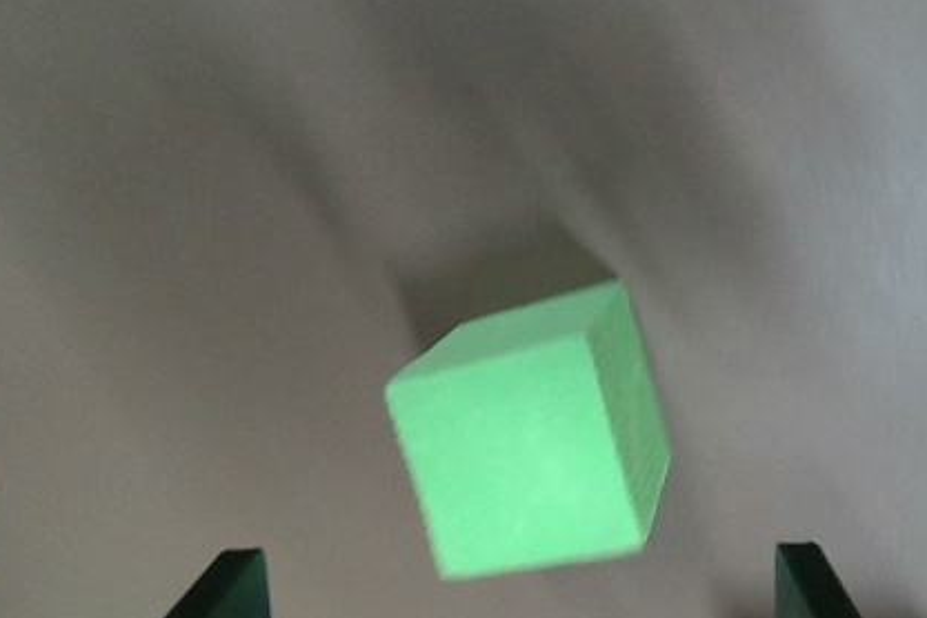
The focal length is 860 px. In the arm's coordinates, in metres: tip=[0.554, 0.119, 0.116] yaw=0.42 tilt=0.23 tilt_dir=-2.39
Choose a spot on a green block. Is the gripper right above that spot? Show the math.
Green block: at (527, 430)
Spot straight below the gripper: (586, 437)
Offset right in the image ≈ -0.015 m
Offset up in the image ≈ 0.001 m
Image right, in the arm's axes = (cos(yaw), sin(yaw)) = (cos(0.42), sin(0.42)) = (0.913, 0.408)
Image up, in the arm's axes = (-sin(yaw), cos(yaw)) = (-0.408, 0.913)
Move = offset right × image right + offset up × image up = -0.015 × (0.913, 0.408) + 0.001 × (-0.408, 0.913) = (-0.014, -0.005) m
New position = tip + move = (0.554, 0.119) + (-0.014, -0.005) = (0.540, 0.114) m
Distance to move = √((-0.014)² + (-0.005)²) = 0.015 m
Lined up (within 0.02 m)? 0.015 < 0.02, so yes
